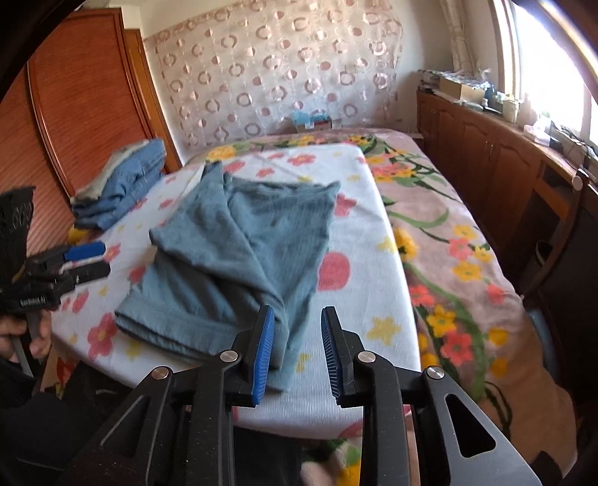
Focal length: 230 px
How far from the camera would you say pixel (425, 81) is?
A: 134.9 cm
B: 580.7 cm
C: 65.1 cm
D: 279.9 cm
A
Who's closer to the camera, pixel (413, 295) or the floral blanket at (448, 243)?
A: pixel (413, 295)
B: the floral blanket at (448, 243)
A
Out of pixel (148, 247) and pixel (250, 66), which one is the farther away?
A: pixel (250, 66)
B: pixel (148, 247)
A
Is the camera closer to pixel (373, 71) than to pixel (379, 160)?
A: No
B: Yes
A
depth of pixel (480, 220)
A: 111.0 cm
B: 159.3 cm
A
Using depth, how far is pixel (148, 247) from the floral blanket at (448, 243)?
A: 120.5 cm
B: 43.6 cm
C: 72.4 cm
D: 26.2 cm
C
